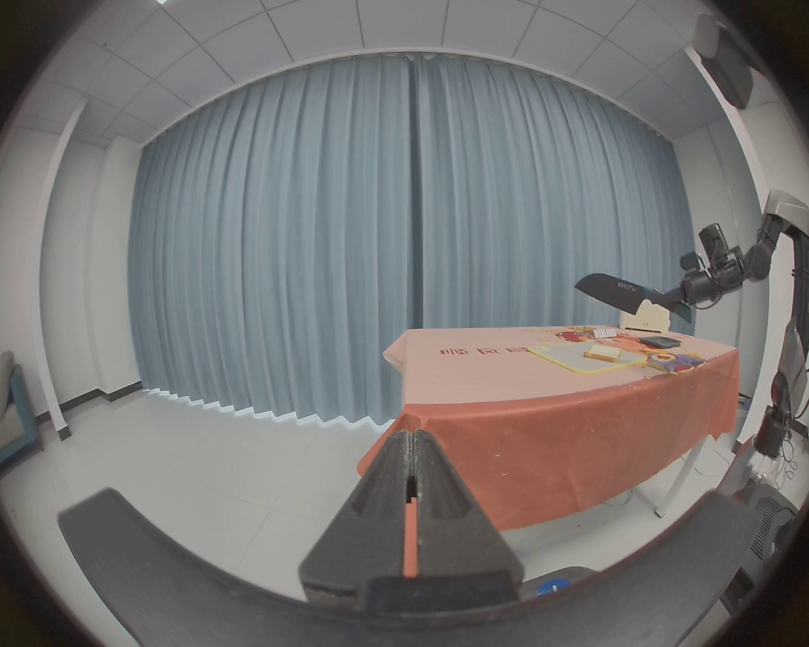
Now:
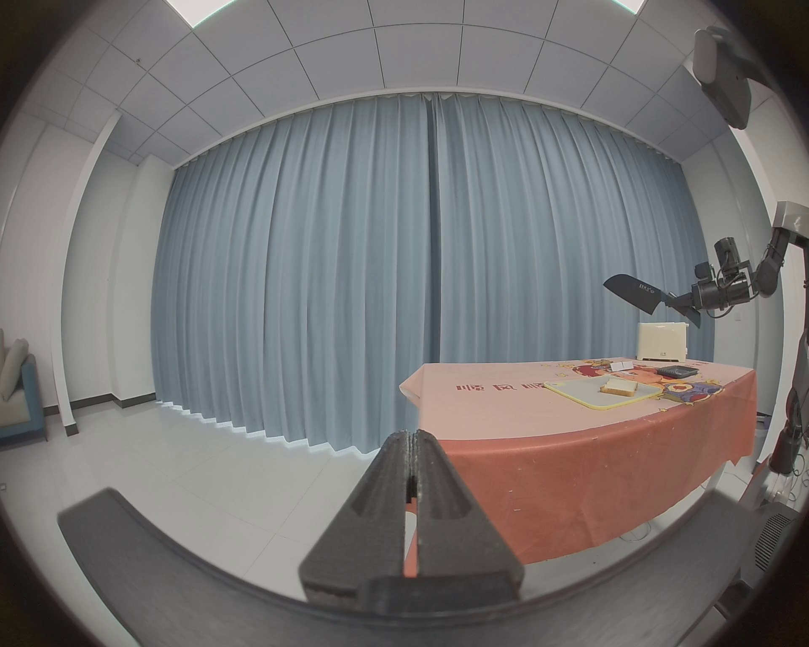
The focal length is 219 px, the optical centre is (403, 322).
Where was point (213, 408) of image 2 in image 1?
[200, 390]
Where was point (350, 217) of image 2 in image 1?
[327, 183]
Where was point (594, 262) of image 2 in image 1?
[579, 233]
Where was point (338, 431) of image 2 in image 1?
[325, 402]
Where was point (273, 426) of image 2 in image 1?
[261, 402]
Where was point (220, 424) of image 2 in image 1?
[208, 405]
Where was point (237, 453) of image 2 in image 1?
[227, 432]
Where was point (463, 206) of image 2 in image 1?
[446, 170]
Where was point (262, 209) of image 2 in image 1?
[234, 179]
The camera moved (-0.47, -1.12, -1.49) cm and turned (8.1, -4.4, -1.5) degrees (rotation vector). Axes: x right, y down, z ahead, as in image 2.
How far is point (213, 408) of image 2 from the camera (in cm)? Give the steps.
Same point in image 1: (200, 390)
Lens distortion: too large to triangulate
Depth ≈ 149.6 cm
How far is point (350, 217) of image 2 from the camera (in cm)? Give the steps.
Same point in image 1: (327, 183)
Lens distortion: too large to triangulate
Depth ≈ 139.4 cm
